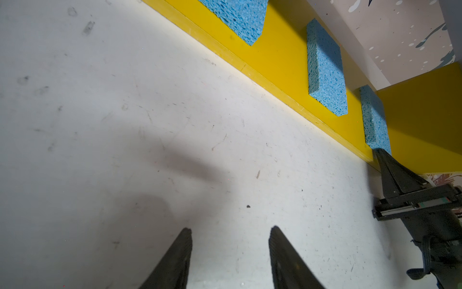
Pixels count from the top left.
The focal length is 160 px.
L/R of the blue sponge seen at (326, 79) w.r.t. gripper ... right
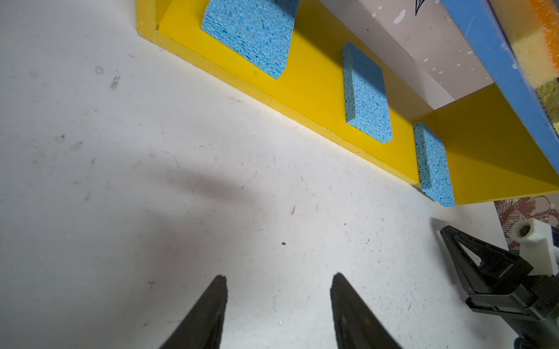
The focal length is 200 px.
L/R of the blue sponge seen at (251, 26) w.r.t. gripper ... left
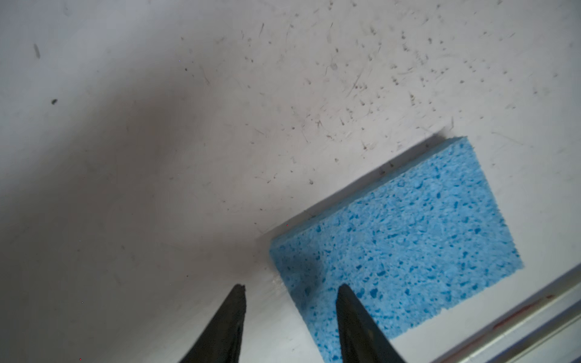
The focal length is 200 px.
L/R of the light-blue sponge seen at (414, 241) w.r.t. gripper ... right
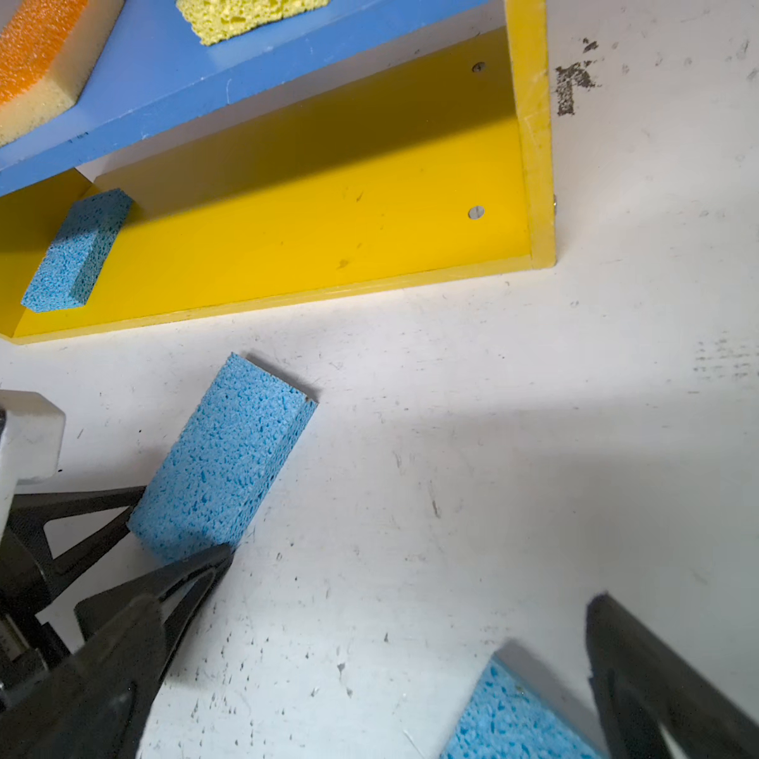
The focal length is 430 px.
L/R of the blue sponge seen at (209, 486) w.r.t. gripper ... left
